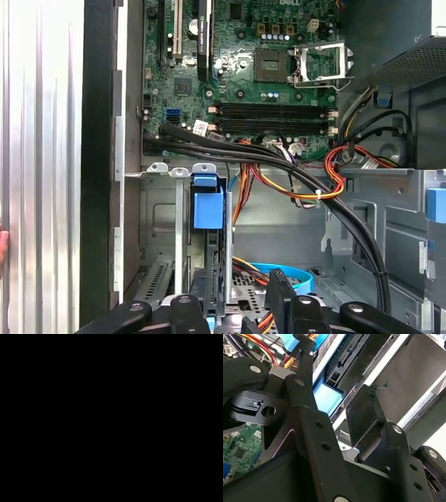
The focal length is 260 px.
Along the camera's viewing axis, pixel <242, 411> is 10.7 centimeters out.
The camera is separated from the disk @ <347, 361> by 20.4 centimeters.
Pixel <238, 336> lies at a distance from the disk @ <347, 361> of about 13.6 centimeters.
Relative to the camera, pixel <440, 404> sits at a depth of 20.1 centimeters.
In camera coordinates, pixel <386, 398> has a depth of 31.8 centimeters.
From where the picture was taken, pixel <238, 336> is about 26.5 centimeters away.
